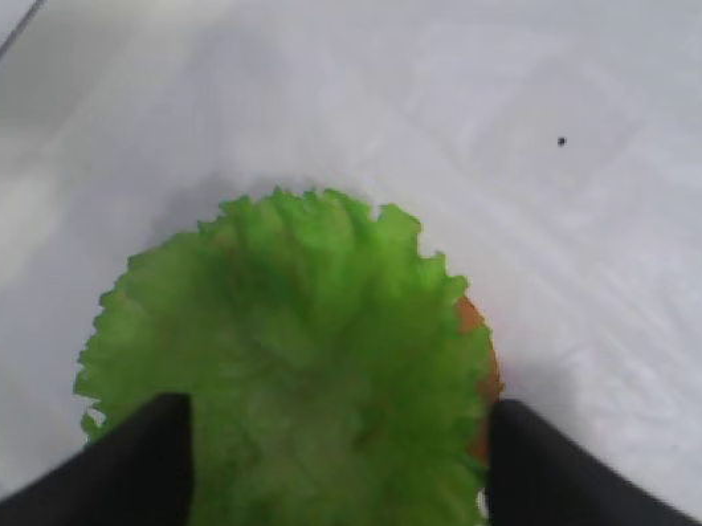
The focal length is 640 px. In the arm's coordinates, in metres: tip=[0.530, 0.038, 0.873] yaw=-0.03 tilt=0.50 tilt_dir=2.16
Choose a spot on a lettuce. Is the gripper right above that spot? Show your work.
Lettuce: pixel (300, 424)
Spot straight below the gripper: (369, 418)
Offset right in the picture ≈ -0.015 m
Offset up in the picture ≈ -0.001 m
Picture right, in the arm's axes = (cos(yaw), sin(yaw)) = (cos(-0.03), sin(-0.03)) = (1.000, -0.030)
Picture up, in the arm's axes = (-sin(yaw), cos(yaw)) = (0.030, 1.000)
Move = offset right × picture right + offset up × picture up = -0.015 × (1.000, -0.030) + (-0.001) × (0.030, 1.000) = (-0.015, -0.001) m
Target = tip + move = (0.530, 0.038) + (-0.015, -0.001) = (0.515, 0.037) m
Distance to move = √((-0.015)² + (-0.001)²) = 0.015 m
Lined up (within 0.02 m)? 0.015 < 0.02, so yes
